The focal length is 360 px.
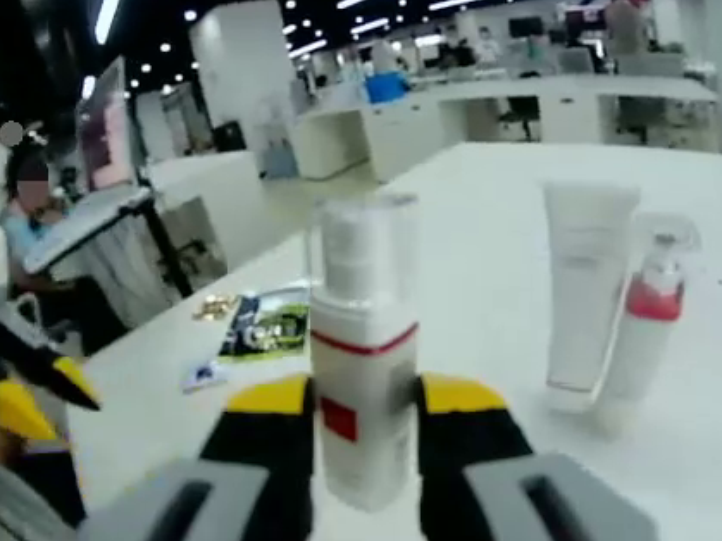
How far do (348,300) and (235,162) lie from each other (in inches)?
82.78

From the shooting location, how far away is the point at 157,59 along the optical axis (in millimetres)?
4478

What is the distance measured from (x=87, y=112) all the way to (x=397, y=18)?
617.2 cm

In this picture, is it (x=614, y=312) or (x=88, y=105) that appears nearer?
(x=614, y=312)

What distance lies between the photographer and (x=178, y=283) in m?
0.809

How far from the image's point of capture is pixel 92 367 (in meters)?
0.425

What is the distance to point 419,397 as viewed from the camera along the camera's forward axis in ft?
0.343

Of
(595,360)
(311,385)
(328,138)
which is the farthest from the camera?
(328,138)

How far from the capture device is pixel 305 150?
369.2 cm

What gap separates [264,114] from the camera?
4.299 metres

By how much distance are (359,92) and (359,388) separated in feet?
11.164

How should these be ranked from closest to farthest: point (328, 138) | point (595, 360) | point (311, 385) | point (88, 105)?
1. point (311, 385)
2. point (595, 360)
3. point (88, 105)
4. point (328, 138)

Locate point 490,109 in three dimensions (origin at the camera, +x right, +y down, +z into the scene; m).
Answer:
(1.165, -1.409, 2.841)

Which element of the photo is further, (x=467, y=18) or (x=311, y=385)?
(x=467, y=18)

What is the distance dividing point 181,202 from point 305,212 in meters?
1.379

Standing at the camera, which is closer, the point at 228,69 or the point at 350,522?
the point at 350,522

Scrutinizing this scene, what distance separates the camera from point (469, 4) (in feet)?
14.761

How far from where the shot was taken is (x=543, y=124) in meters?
1.883

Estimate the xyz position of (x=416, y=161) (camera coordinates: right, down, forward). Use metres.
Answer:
(0.446, -0.876, 2.790)

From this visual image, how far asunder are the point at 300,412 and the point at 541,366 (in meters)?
0.272

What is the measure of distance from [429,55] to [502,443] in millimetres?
5707

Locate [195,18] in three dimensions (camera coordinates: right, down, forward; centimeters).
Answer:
(-234.1, -337.7, 368.3)

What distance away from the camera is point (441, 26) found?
488.0cm
